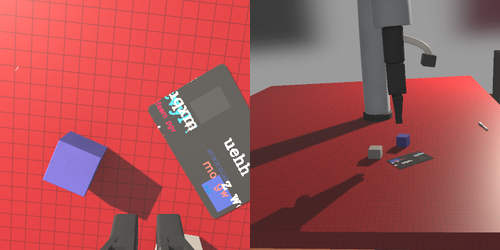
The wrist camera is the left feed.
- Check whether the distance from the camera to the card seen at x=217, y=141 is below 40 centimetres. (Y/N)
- Y
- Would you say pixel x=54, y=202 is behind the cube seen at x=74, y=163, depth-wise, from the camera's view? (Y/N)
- Y
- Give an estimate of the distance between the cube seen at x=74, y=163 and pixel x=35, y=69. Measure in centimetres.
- about 6.3 centimetres
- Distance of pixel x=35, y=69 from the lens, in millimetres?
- about 188 millimetres
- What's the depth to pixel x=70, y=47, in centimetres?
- about 18.4 centimetres
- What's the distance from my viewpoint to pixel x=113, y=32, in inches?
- about 7.1 inches
